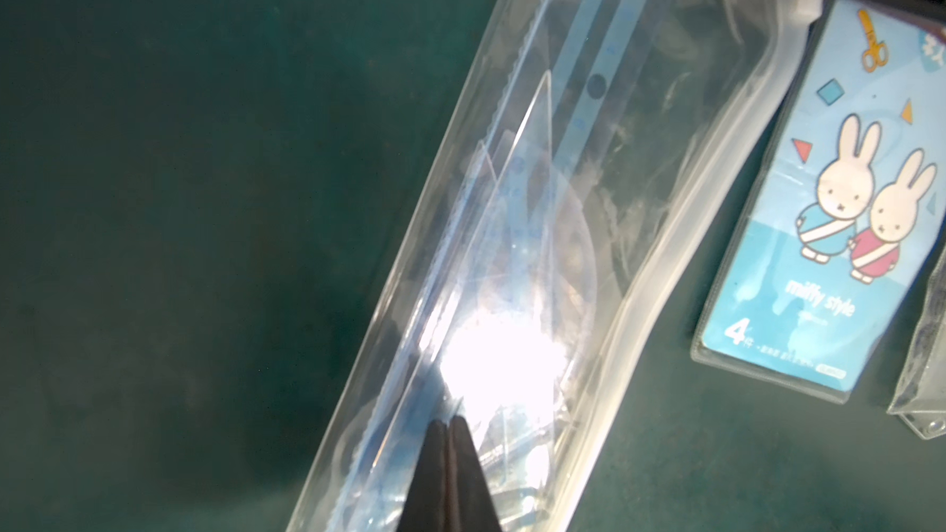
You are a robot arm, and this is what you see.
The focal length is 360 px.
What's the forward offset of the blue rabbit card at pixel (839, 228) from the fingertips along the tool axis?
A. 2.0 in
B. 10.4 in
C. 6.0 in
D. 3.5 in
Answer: A
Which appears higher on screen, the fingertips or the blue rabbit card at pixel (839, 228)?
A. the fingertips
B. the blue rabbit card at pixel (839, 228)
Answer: B
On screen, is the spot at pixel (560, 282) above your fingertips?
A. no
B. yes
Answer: B
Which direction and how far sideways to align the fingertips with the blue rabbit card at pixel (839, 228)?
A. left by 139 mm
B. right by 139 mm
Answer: B
